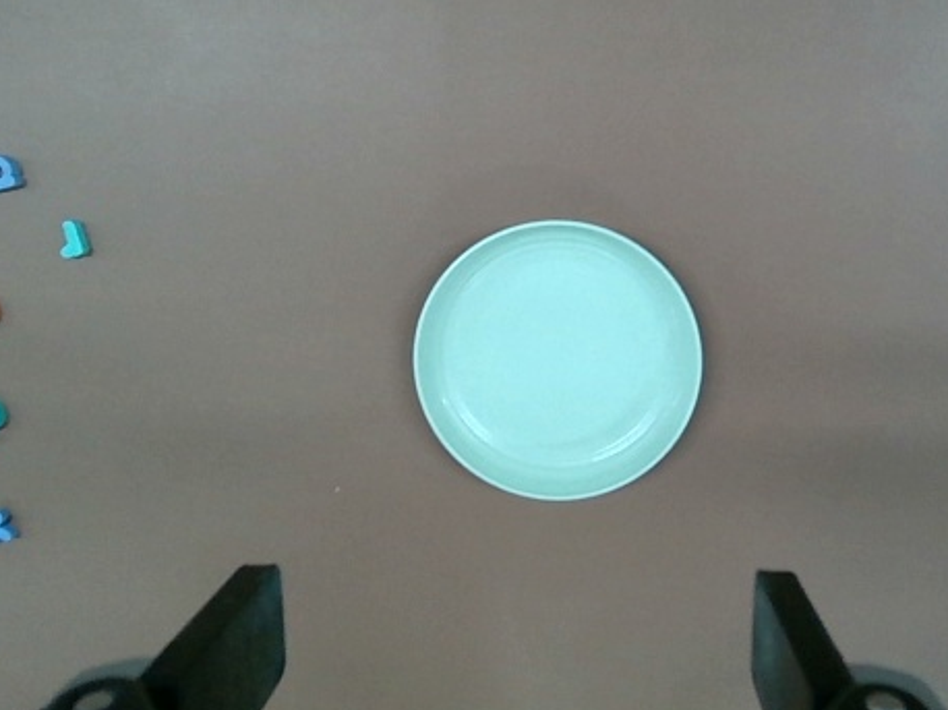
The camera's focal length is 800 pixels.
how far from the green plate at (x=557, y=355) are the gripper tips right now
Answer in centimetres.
40.5 cm.
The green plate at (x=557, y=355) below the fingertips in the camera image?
No.
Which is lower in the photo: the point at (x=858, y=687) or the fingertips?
The point at (x=858, y=687).
